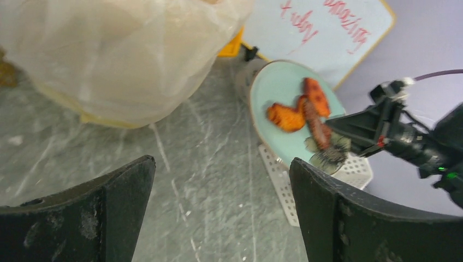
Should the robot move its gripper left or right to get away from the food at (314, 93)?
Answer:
left
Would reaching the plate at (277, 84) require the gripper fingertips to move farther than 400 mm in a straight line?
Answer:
nope
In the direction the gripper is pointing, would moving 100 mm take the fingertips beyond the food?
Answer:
nope
